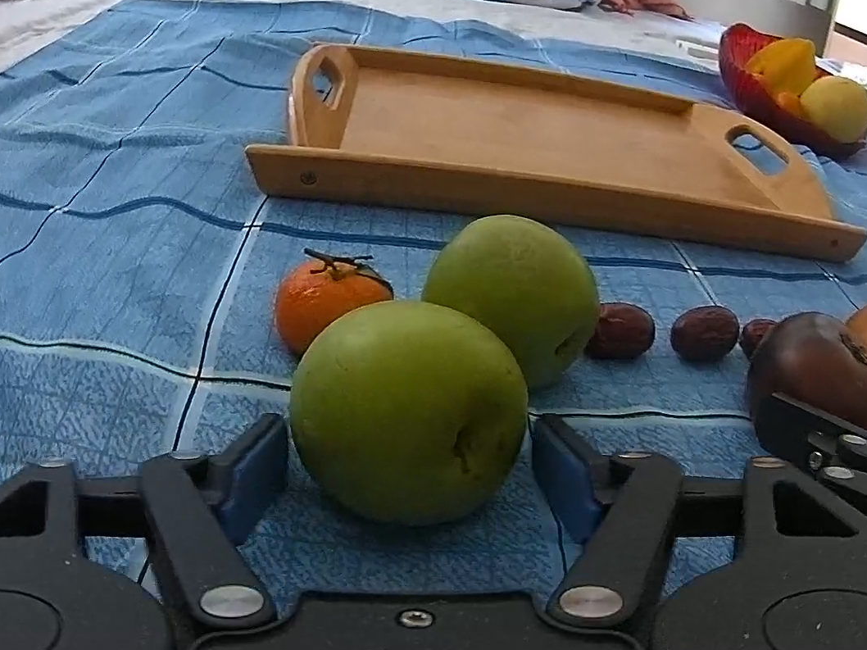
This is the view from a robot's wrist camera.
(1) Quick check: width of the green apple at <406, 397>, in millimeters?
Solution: 54
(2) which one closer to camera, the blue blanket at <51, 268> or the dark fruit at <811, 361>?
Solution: dark fruit
